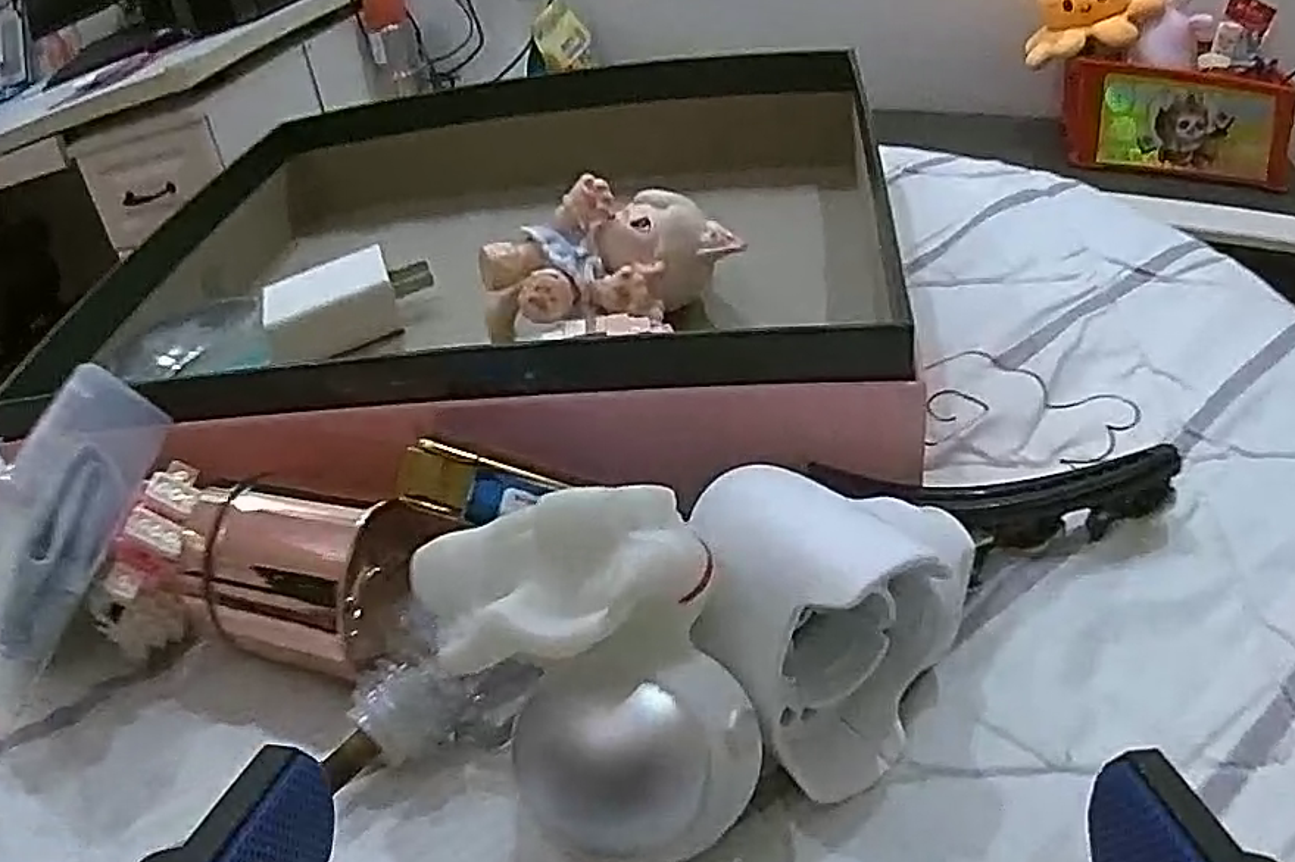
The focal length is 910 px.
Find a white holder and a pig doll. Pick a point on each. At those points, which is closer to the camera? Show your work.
White holder: at (842, 642), depth: about 16.7 cm
Pig doll: at (614, 252), depth: about 27.5 cm
Compare the depths: 16.7 < 27.5
Answer: white holder
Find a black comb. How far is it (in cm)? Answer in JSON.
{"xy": [1077, 494], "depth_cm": 20.0}
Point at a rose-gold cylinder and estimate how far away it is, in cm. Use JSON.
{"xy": [290, 575], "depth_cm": 18.6}
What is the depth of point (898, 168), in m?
0.39
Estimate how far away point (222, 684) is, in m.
0.20
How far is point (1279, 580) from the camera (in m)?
0.19
